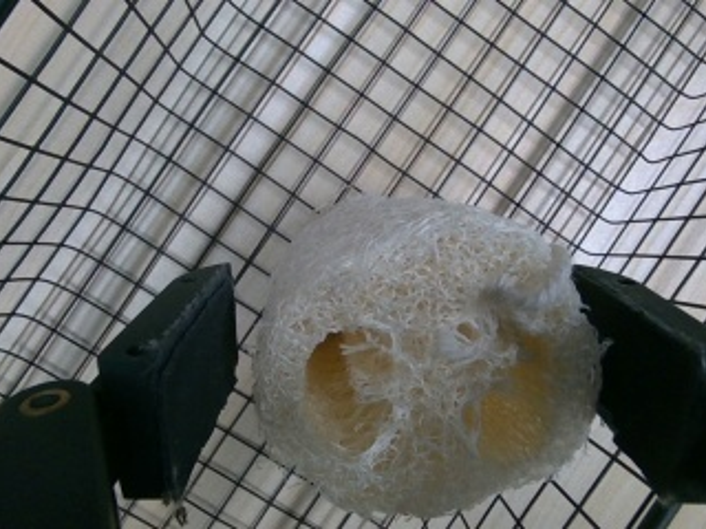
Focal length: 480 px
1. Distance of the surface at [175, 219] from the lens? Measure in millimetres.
about 155 millimetres
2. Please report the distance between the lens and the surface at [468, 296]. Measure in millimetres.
about 77 millimetres
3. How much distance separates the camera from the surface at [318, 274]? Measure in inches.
about 3.1 inches
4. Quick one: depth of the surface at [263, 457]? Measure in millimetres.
about 161 millimetres
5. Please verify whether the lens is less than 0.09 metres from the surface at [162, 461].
yes
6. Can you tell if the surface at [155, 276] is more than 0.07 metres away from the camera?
yes
